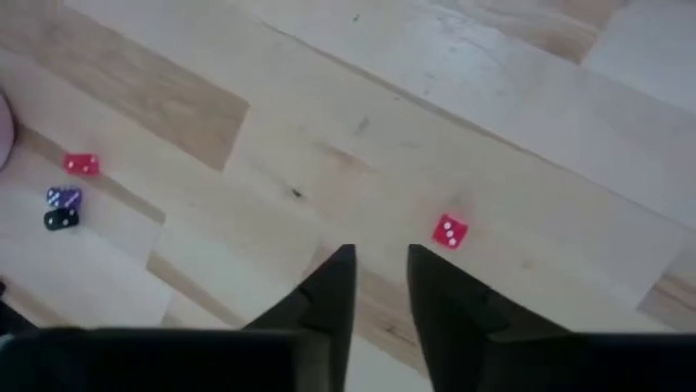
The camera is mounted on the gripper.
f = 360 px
The small red die near (450, 230) has a depth from the camera of 0.173 m.
Compared with the fingertips, the small red die near (450, 230) sits off to the side by 0.039 m right.
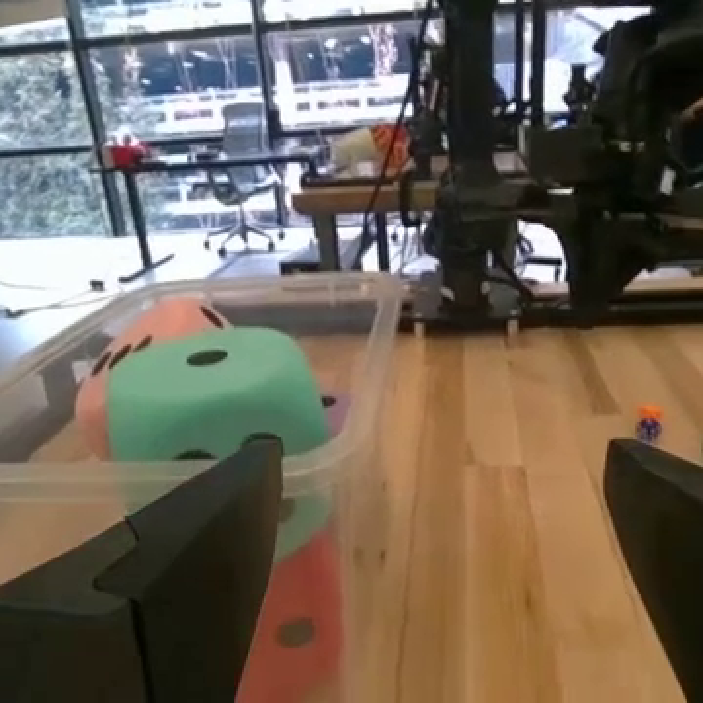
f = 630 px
The red die near (180, 315) has a depth from the camera of 0.322 m.
Compared with the fingertips, the red die near (180, 315) sits off to the side by 0.120 m left.
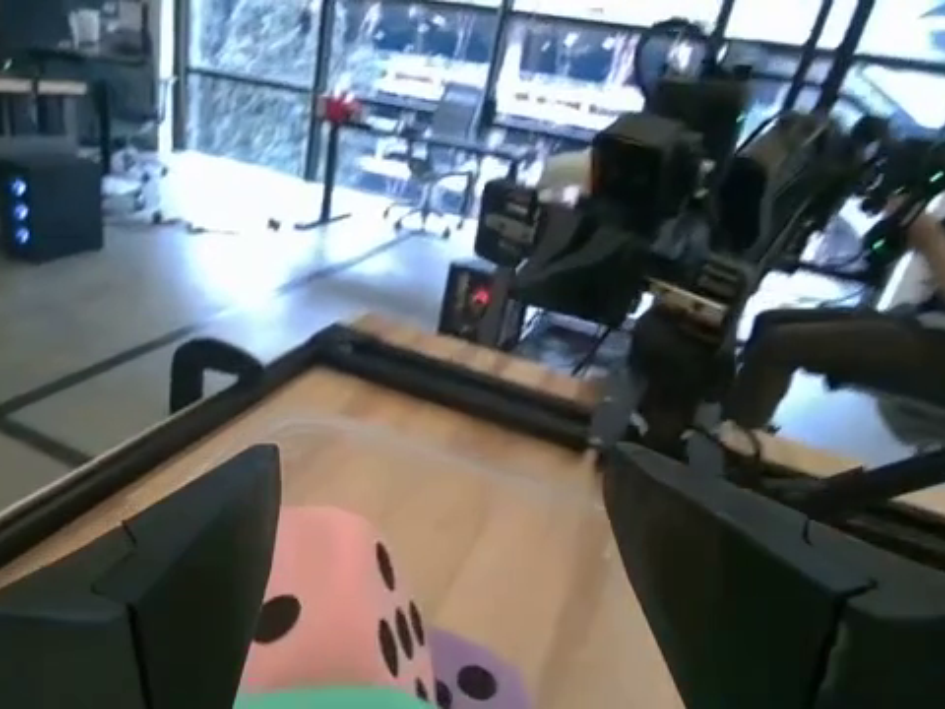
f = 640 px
The pink die has a depth from the camera of 0.180 m.
Compared with the fingertips, the pink die sits off to the side by 0.026 m left.
